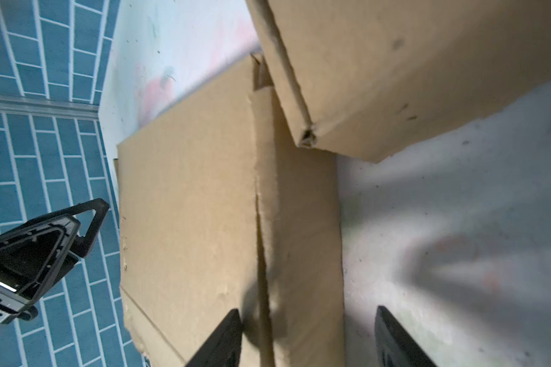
Is the cardboard located at (387, 71) most distant from the right or left edge of the photo? left
Where should a robot be, right or left of the cardboard located at (387, 71), to pull it away from the side edge of the picture it's nearest? left
